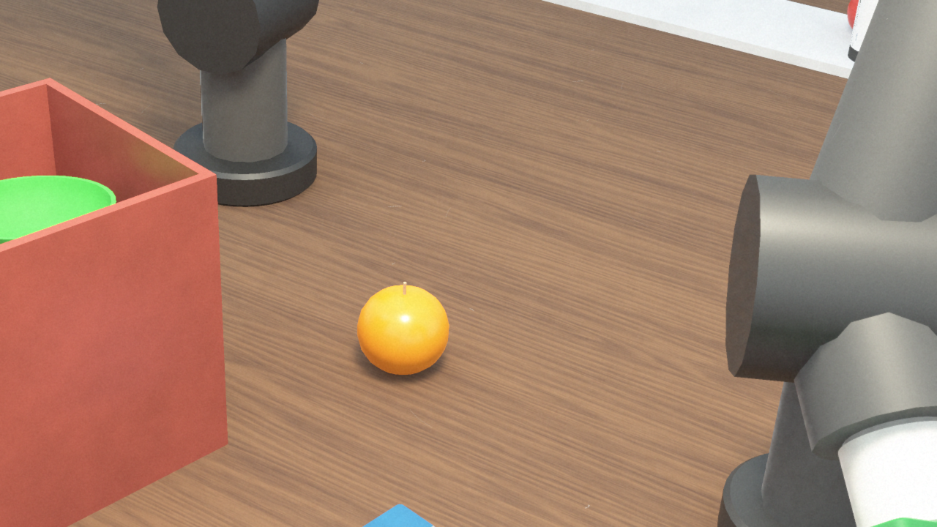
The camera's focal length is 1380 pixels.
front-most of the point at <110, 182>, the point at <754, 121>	The point at <110, 182>.
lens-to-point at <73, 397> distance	88.0 centimetres.
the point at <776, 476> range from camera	90.4 centimetres.
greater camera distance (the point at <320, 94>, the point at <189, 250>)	The point at <320, 94>.
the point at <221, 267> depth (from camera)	121.6 centimetres.
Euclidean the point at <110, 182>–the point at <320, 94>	58.5 centimetres.
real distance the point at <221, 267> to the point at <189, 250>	31.6 centimetres.
